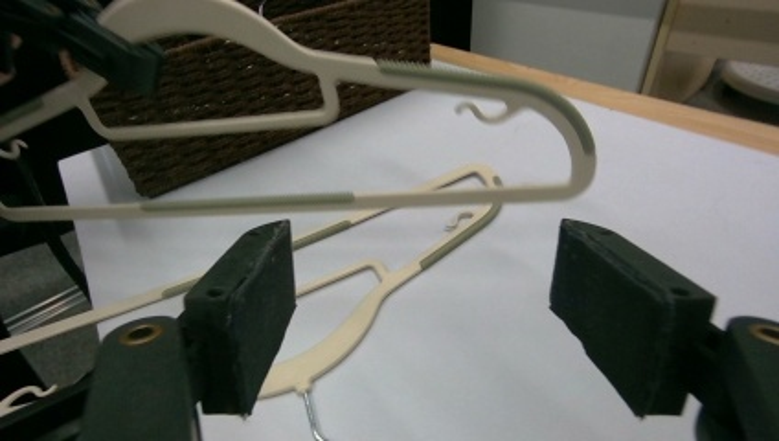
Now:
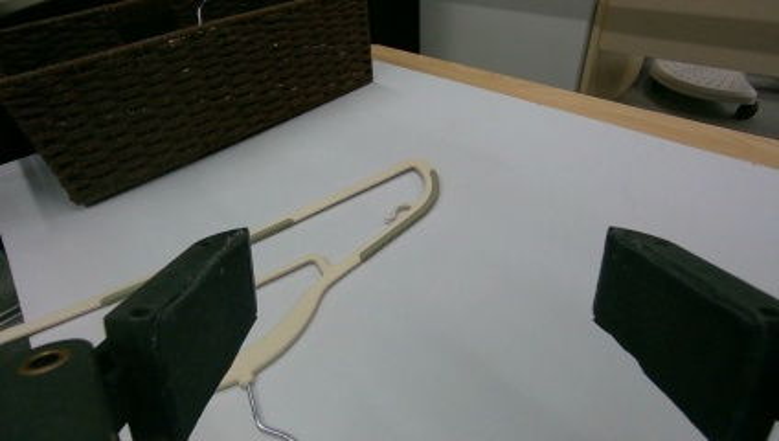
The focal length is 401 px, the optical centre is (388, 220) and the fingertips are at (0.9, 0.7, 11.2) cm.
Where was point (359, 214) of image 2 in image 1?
[419, 219]
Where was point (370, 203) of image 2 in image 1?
[430, 208]
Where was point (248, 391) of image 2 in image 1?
[305, 399]
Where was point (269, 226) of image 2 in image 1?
[325, 228]
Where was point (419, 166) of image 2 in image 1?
[482, 171]
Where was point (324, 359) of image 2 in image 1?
[383, 371]
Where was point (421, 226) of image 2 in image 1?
[484, 236]
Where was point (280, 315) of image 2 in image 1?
[338, 320]
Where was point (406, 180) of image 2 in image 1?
[468, 186]
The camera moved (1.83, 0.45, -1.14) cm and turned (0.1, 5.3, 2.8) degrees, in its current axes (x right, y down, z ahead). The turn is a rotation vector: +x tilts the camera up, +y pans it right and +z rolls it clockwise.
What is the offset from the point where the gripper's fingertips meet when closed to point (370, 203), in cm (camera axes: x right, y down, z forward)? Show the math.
Match in image 1: (430, 208)
Lens distortion: small
Without the rotation = (430, 208) rotated by (-0.1, -5.3, -2.8) degrees = (392, 208)
Parallax in x = 392 - 370 = 22 px
Pixels from centre = 392 - 388 = 4 px
Depth = (focal length * move right - pixels from centre * move ahead) / parallax = (401 * 1.83 - 4 * (-1.14)) / 22 = (733.83 - (-4.56)) / 22 = 738.39 / 22 = 33.6 cm
Right of the camera = (x - centre x) * depth / focal length = (370 - 388) * 33.6 / 401 = -1.5 cm
Down from the camera = (y - centre y) * depth / focal length = (203 - 220) * 33.6 / 401 = -1.4 cm
Offset = (right, down, depth) - fingertips = (-1.5, -1.4, 33.6) - (0.9, 0.7, 11.2) = (-2.4, -2.1, 22.4) cm
Would the fingertips close on that exact spot? no
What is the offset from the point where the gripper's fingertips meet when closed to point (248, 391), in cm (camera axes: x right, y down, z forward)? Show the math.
Match in image 1: (305, 399)
Lens distortion: small
Without the rotation = (305, 399) rotated by (-0.1, -5.3, -2.8) degrees = (275, 409)
Parallax in x = 275 - 248 = 27 px
Pixels from centre = 275 - 388 = -113 px
Depth = (focal length * move right - pixels from centre * move ahead) / parallax = (401 * 1.83 - (-113) * (-1.14)) / 27 = (733.83 - 128.82) / 27 = 605.01 / 27 = 22.4 cm
Right of the camera ≈ -7.9 cm
Down from the camera ≈ 9.7 cm
Offset = (right, down, depth) - fingertips = (-7.9, 9.7, 22.4) - (0.9, 0.7, 11.2) = (-8.8, 9.0, 11.2) cm
Would the fingertips close on that exact spot? no
